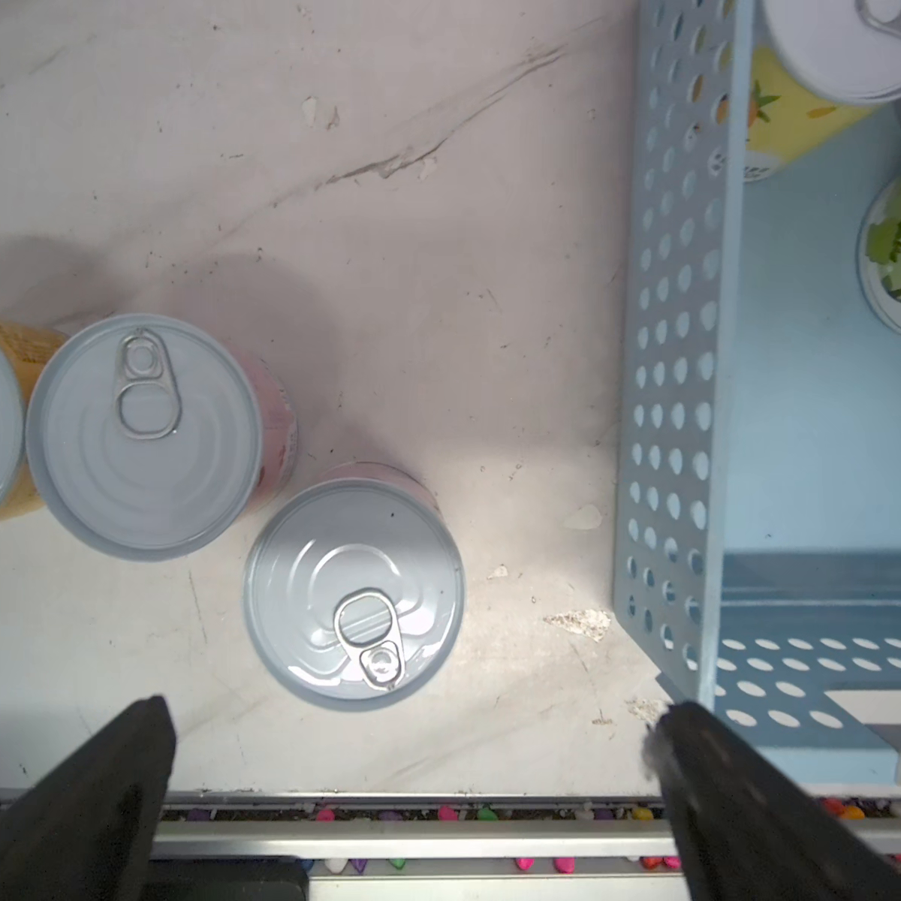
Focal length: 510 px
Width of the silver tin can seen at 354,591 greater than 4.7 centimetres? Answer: Yep
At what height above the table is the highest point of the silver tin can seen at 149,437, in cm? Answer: About 6.1 centimetres
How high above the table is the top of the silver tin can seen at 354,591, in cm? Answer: About 6.1 centimetres
